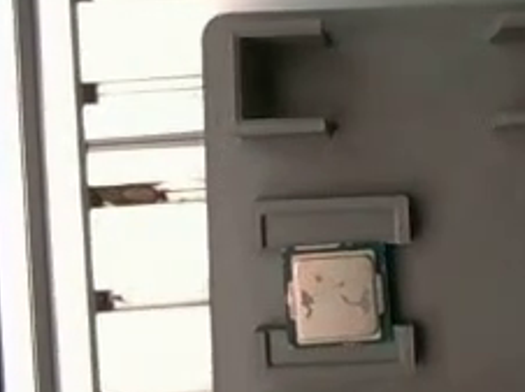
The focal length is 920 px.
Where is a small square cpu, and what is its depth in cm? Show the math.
Pixel: (335, 284)
Edges: (286, 298), (385, 292)
Apparent size = √((385 - 286)² + (298 - 292)²) = 99 px
Physical size ≈ 3.6 cm
Depth = focal length × physical size / apparent size = 920 × 3.6 / 99 = 33.5 cm
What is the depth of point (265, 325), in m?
0.339
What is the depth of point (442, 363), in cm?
34.5
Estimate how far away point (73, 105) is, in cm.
35.2
